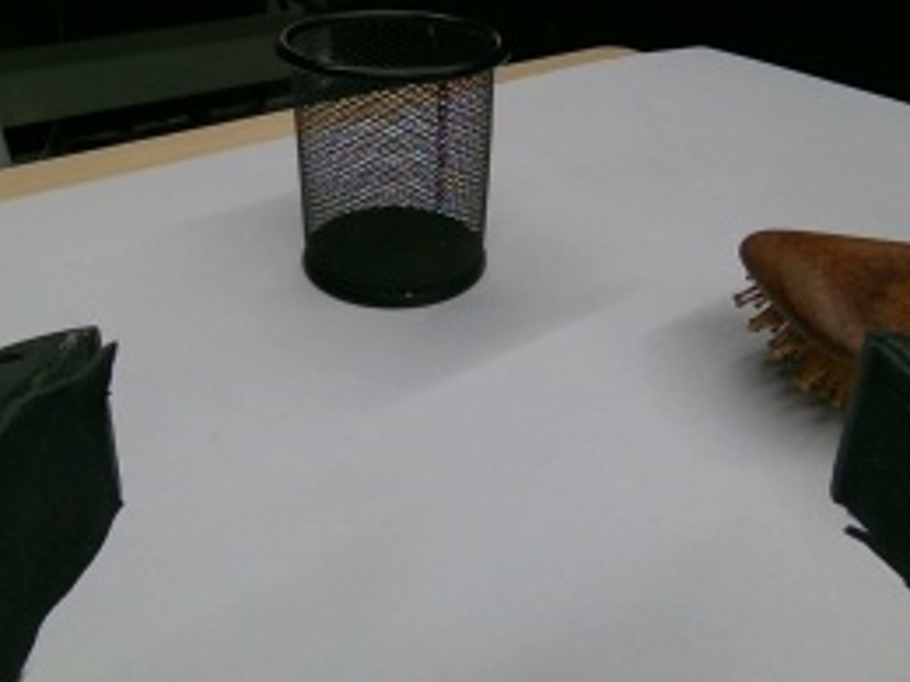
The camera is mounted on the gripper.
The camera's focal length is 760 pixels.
Give the pixel coordinates of the cup.
x=390, y=155

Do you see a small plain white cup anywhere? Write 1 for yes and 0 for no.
0

